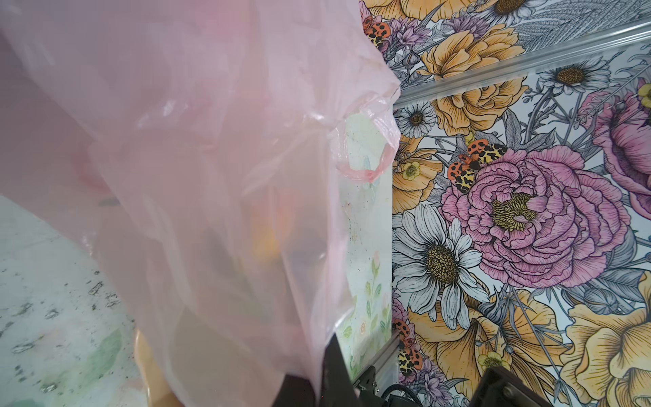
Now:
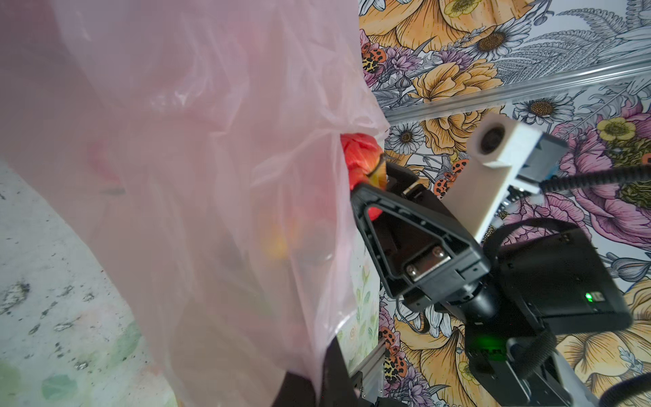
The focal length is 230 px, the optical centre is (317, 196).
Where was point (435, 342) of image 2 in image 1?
[452, 334]
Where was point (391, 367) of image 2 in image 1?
[406, 360]
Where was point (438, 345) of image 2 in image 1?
[455, 337]
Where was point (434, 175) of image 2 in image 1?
[448, 158]
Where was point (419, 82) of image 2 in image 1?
[429, 57]
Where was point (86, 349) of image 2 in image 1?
[53, 370]
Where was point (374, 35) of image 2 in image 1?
[376, 6]
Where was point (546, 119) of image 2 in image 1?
[576, 88]
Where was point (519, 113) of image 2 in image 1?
[544, 84]
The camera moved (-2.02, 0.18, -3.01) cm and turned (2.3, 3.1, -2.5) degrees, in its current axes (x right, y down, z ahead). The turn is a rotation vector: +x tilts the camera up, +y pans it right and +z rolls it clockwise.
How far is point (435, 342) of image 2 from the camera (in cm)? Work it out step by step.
In image 1: (452, 334)
Lens distortion: small, but non-square pixels can throw off triangulation
Depth by eye ≈ 69.5 cm
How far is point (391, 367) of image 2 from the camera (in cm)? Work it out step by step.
In image 1: (406, 360)
Lens distortion: small, but non-square pixels can throw off triangulation
Depth by eye ≈ 75.2 cm
